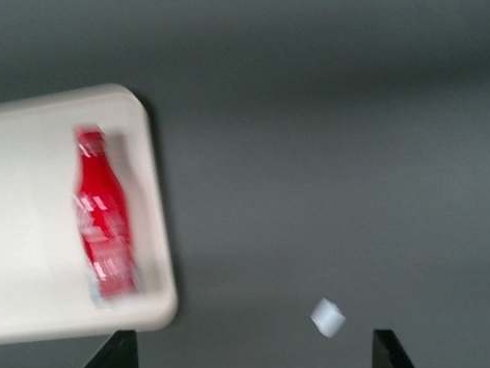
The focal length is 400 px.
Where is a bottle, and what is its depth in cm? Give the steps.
Position in the image: (103, 225)
Edges: (87, 126), (115, 299)
Size in the image = sqrt((115 - 87)^2 + (299 - 126)^2) = 175 px
True size ≈ 19.1 cm
Distance = focal length * true size / size in the image = 400 * 19.1 / 175 = 43.7 cm
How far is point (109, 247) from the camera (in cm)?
42.6
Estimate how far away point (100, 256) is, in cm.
42.5
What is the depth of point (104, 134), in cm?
45.4
